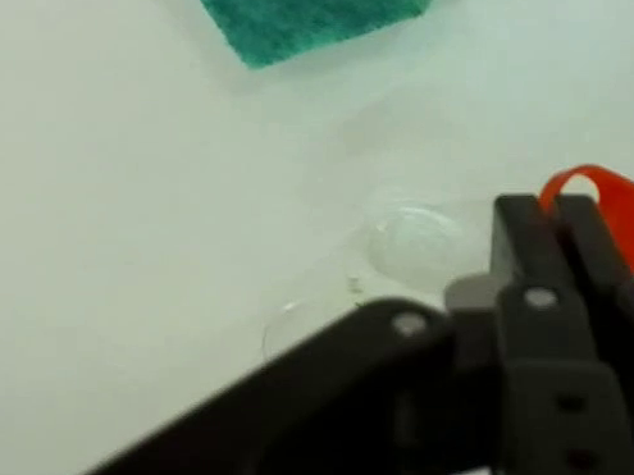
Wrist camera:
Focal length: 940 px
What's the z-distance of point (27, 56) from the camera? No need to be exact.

43 cm

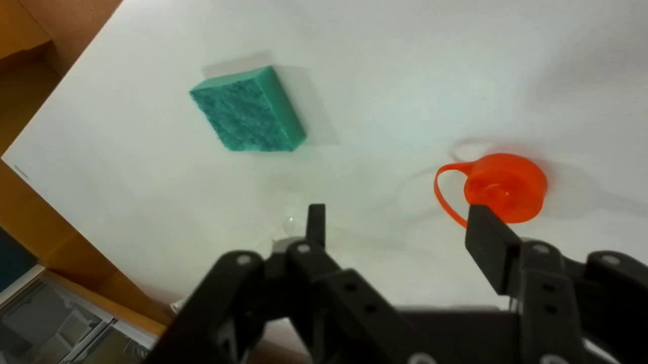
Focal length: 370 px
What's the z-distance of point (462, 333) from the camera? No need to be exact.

9 cm

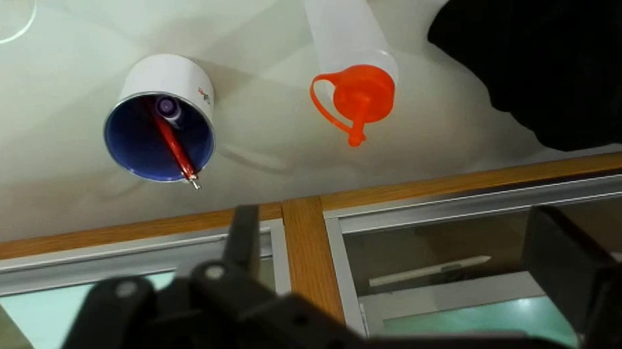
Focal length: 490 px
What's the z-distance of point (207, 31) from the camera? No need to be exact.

46 cm

